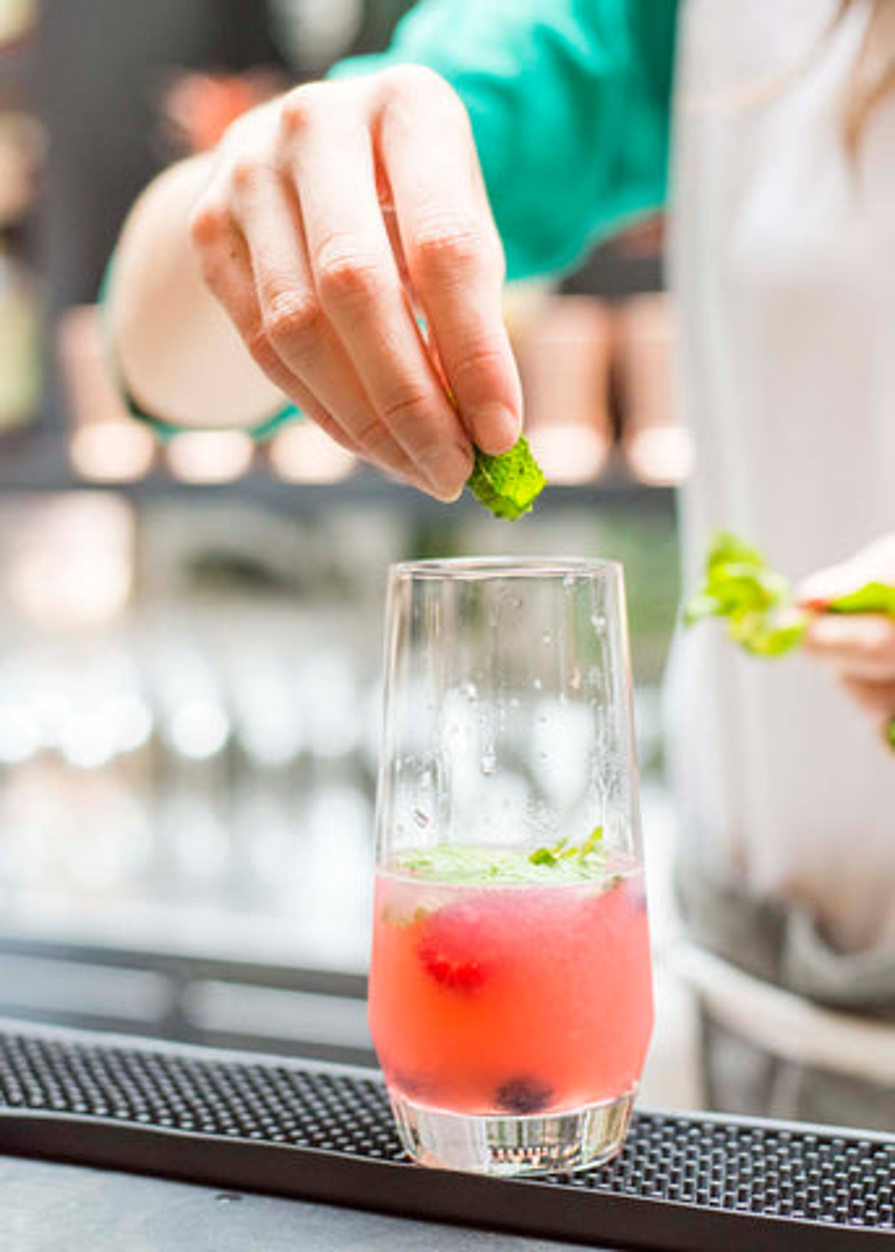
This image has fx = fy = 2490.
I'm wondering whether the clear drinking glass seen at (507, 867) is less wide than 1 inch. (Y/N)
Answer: N.
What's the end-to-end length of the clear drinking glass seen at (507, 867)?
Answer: 6.0 inches.
